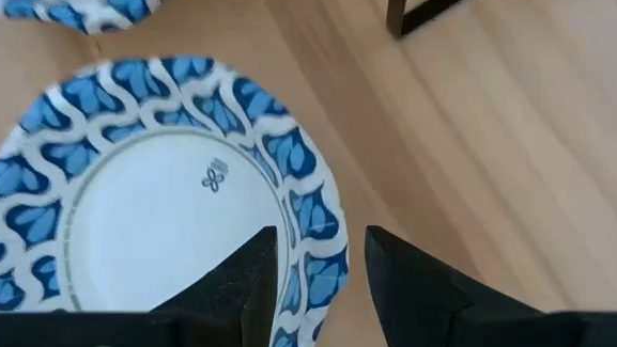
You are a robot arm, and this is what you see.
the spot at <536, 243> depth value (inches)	6.4
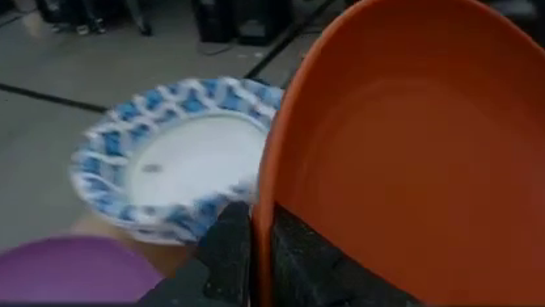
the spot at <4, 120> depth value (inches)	105.3
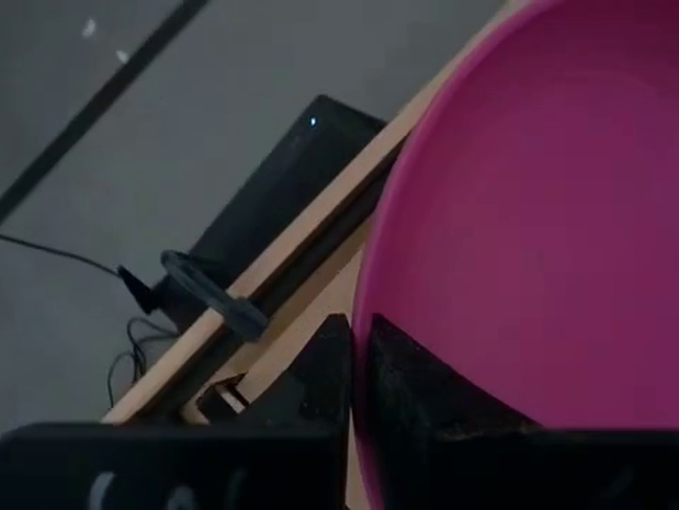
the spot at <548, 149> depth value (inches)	4.7
